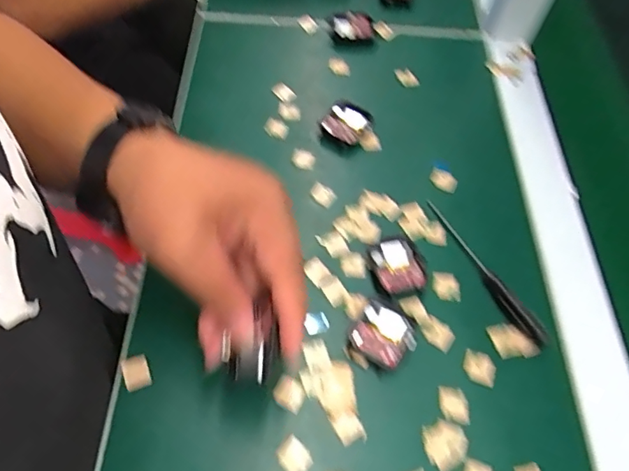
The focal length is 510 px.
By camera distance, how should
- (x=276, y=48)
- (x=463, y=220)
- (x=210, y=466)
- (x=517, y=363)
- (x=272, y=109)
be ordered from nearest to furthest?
(x=210, y=466)
(x=517, y=363)
(x=463, y=220)
(x=272, y=109)
(x=276, y=48)

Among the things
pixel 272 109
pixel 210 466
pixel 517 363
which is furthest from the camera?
pixel 272 109

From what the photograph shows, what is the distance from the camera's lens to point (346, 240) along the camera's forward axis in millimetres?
392

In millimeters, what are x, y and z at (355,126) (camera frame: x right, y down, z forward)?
(36, -96, 452)

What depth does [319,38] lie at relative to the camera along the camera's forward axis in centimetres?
52.2

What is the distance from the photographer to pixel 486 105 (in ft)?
1.602

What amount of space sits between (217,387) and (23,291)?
13.6cm

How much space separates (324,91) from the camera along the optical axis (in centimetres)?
48.2

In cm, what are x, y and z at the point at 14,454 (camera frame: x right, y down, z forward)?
(-13.6, 9.9, 22.7)

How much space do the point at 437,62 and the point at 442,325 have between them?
291 millimetres

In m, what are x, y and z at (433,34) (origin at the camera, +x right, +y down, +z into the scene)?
(0.125, -0.212, 0.539)

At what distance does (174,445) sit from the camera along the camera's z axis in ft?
1.006

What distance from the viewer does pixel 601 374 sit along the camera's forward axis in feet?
1.168

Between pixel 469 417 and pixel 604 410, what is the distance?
9.4 centimetres

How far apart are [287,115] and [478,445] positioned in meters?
0.306

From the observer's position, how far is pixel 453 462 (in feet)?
1.027

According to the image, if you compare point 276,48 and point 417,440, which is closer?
point 417,440

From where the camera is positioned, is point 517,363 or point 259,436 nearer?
point 259,436

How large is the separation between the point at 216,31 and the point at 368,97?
0.173 meters

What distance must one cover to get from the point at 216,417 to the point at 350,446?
8.5 cm

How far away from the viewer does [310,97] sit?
474 mm

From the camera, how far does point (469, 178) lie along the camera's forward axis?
431 mm

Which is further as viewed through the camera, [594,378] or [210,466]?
[594,378]
